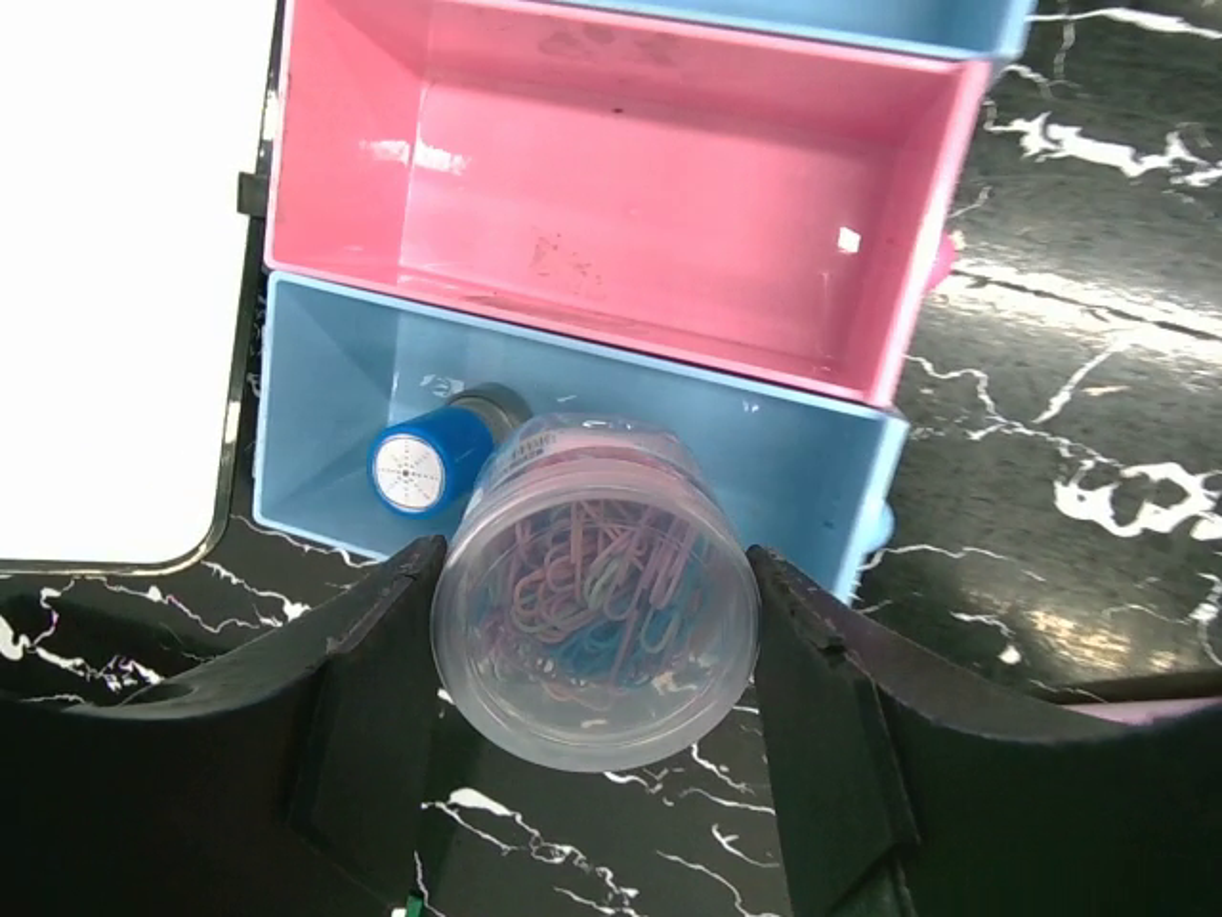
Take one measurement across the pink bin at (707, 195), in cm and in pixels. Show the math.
Actual size ≈ 16.6 cm
Opposite edges: (277, 147), (940, 234)
Apparent size = √((940 − 277)² + (234 − 147)²) = 669 px
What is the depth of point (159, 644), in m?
0.326
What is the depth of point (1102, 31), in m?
0.210
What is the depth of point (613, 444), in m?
0.145
